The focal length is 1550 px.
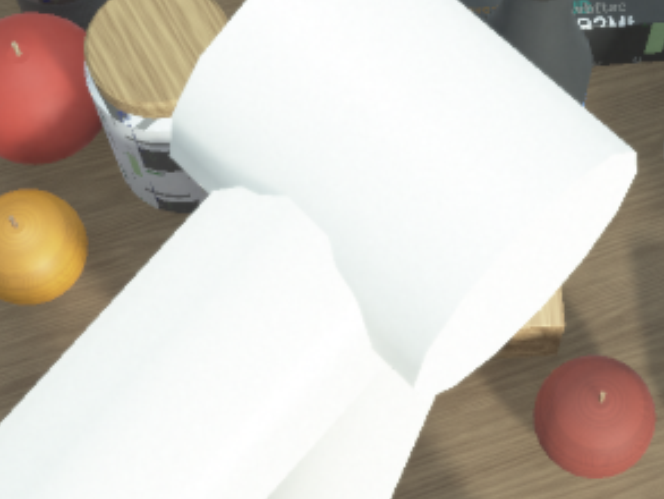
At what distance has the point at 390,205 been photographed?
31.0cm

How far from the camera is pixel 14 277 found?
79.5 cm

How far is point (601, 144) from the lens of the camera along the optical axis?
31.7cm

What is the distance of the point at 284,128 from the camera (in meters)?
0.32

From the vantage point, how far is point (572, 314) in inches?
32.33

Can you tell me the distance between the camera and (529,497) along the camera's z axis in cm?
78.5

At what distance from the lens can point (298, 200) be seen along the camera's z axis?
322 millimetres
